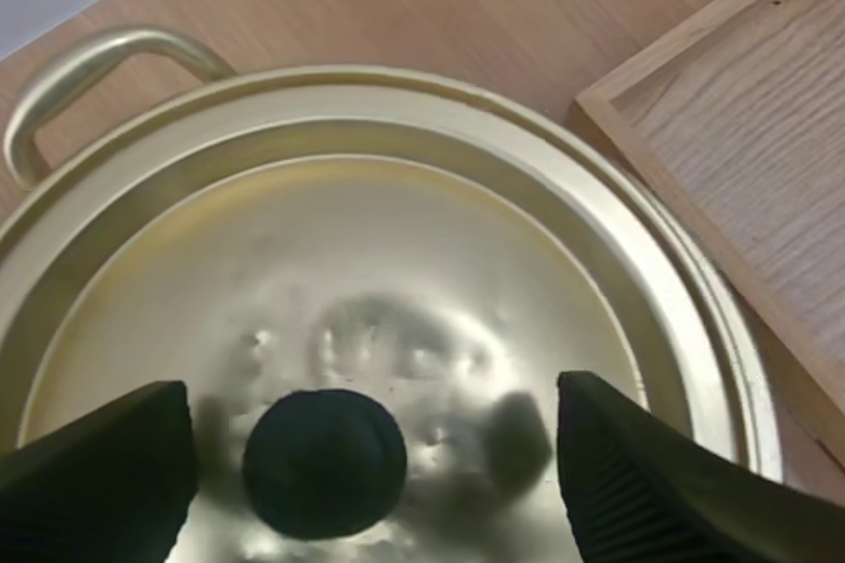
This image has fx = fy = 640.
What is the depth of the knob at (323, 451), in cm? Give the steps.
Physical size ≈ 2.7 cm
Endpoints: (323, 390), (323, 539)
Size in pixels = 539 - 390 = 149 px
Distance = focal length × physical size / size in pixels = 640 × 2.7 / 149 = 11.6 cm
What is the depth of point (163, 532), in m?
0.106
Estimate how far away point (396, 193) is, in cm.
14.7
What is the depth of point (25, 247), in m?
0.125
